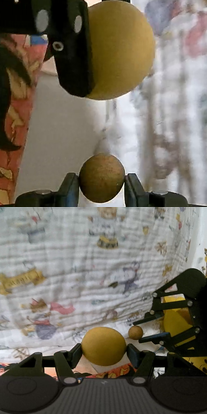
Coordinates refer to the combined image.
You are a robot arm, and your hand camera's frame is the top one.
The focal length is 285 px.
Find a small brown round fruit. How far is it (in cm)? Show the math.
Position in the image: (101, 178)
Edges: (83, 195), (119, 160)
Size in pixels = √((119 - 83)² + (195 - 160)²) = 50 px
Real size ≈ 2.8 cm
Depth = focal length × real size / size in pixels = 285 × 2.8 / 50 = 16.0 cm
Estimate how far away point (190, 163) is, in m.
0.194
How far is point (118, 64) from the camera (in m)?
0.149
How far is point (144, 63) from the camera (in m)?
0.159
